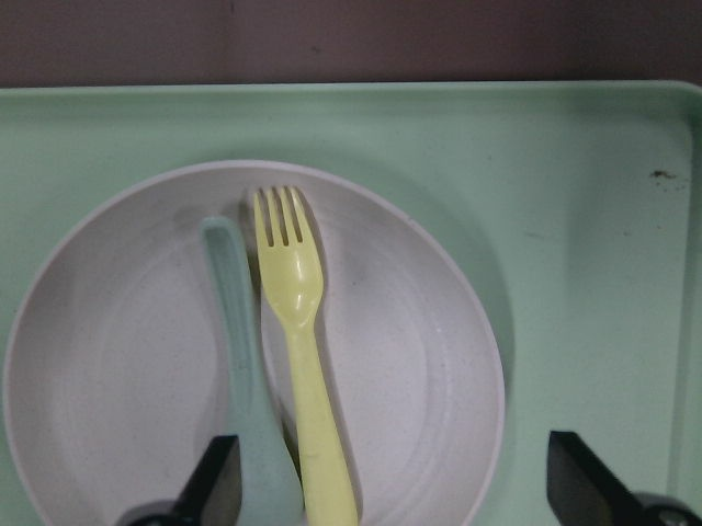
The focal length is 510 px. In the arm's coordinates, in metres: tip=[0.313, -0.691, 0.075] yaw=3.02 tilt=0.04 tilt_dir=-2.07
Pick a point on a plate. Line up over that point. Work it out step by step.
Plate: at (115, 393)
Where the gripper would land: (377, 382)
Gap right in the picture ~ -0.115 m
Gap up in the picture ~ 0.000 m
Picture right, in the arm's axes = (cos(yaw), sin(yaw)) = (cos(3.02), sin(3.02)) = (-0.993, 0.121)
Picture up, in the arm's axes = (-sin(yaw), cos(yaw)) = (-0.121, -0.993)
Move = gap right * picture right + gap up * picture up = -0.115 * (-0.993, 0.121) + 0.000 * (-0.121, -0.993) = (0.114, -0.014) m
Target = tip + move = (0.313, -0.691) + (0.114, -0.014) = (0.427, -0.705) m
Length of the move = sqrt(0.114**2 + (-0.014)**2) = 0.115 m
Lined up before moving (within 0.02 m)? 0.115 >= 0.02, so no
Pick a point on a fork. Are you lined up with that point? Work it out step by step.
Fork: at (289, 258)
Where the gripper would land: (377, 382)
Gap right in the picture ~ -0.036 m
Gap up in the picture ~ 0.057 m
Picture right, in the arm's axes = (cos(yaw), sin(yaw)) = (cos(3.02), sin(3.02)) = (-0.993, 0.121)
Picture up, in the arm's axes = (-sin(yaw), cos(yaw)) = (-0.121, -0.993)
Move = gap right * picture right + gap up * picture up = -0.036 * (-0.993, 0.121) + 0.057 * (-0.121, -0.993) = (0.029, -0.061) m
Target = tip + move = (0.313, -0.691) + (0.029, -0.061) = (0.342, -0.752) m
Length of the move = sqrt(0.029**2 + (-0.061)**2) = 0.068 m
Lined up (within 0.02 m)? 0.068 >= 0.02, so no
